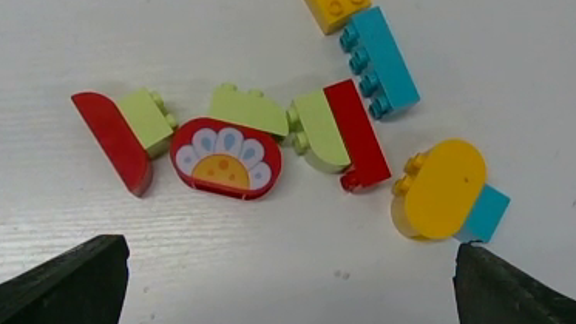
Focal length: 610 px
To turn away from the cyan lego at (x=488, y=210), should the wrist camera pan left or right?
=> left
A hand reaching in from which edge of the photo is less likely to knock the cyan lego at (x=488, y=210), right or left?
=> left
